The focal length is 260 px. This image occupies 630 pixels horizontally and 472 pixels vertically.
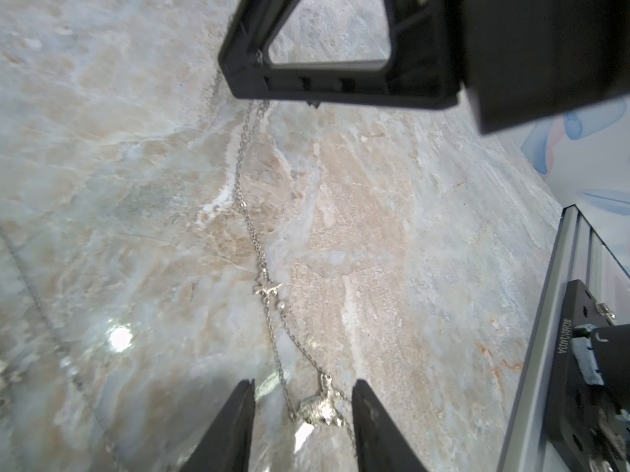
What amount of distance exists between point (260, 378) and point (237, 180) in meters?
0.090

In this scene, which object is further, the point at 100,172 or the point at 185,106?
the point at 185,106

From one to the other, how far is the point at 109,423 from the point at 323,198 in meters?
0.135

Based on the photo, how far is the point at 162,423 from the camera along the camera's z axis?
8.6cm

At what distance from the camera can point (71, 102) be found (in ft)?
0.364

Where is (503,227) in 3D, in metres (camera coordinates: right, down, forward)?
(0.192, -0.008, 0.279)

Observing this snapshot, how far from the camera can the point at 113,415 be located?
80 mm

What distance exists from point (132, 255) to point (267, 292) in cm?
5.7

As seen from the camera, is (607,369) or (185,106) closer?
(185,106)

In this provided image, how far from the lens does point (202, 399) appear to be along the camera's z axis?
9.4 centimetres

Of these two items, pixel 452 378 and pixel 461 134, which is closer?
pixel 452 378

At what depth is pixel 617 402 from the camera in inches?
8.67

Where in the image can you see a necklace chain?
[267, 290]

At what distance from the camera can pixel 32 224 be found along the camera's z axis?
0.089 meters

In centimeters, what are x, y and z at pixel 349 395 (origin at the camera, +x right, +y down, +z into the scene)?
(1.6, 7.0, 12.3)

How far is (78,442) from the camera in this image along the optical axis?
0.074 metres

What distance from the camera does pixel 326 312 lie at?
0.134m

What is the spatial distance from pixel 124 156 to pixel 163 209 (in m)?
0.028
